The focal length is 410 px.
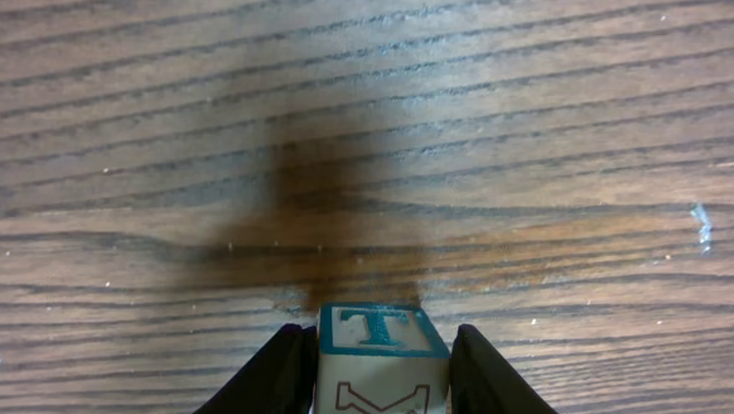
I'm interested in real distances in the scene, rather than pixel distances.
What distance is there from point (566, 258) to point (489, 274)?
2.4cm

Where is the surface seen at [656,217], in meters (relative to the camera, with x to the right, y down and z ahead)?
(0.086, 0.003, 0.120)

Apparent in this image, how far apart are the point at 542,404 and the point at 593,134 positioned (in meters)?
0.079

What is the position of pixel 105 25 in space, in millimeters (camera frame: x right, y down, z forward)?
(-65, -45, 100)

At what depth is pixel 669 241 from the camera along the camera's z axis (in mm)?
121

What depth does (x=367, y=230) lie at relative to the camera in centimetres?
11.4

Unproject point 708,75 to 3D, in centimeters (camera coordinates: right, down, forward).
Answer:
(9.7, -3.7, 11.4)

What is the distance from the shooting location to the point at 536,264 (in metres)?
0.119

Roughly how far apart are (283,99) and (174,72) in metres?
0.028

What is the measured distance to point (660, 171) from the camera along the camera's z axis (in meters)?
0.117

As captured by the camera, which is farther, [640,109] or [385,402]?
[640,109]

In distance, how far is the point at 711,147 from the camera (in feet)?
0.385

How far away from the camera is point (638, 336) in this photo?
4.97 inches

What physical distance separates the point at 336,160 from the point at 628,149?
83 millimetres

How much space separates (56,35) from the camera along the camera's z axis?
100 millimetres

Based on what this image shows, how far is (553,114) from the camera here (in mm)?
112

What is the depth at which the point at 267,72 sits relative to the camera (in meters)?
0.105

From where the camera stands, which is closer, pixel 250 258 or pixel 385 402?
pixel 385 402

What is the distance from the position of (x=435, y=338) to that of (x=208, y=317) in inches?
2.47

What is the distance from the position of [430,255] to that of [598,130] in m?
0.059

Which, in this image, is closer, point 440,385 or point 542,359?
point 440,385
